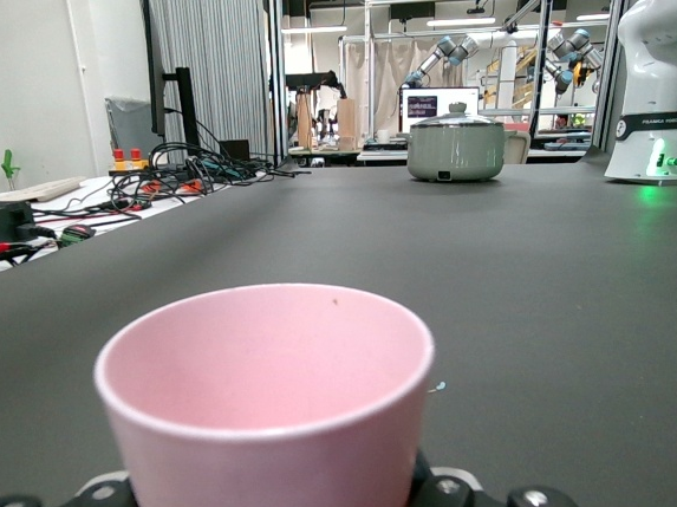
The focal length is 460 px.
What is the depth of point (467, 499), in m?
0.11
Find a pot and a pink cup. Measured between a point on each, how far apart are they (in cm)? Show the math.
Pot: pixel (456, 147), depth ≈ 110.7 cm
Pink cup: pixel (265, 404), depth ≈ 14.2 cm
Offset in the image plane ≈ 51.4 cm
Depth offset = 110.7 − 14.2 = 96.5 cm
Total distance = √(offset in the image plane² + depth offset²) = √(51.4² + 96.5²) = 109.3 cm
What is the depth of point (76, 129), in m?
2.48
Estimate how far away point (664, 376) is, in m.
0.24
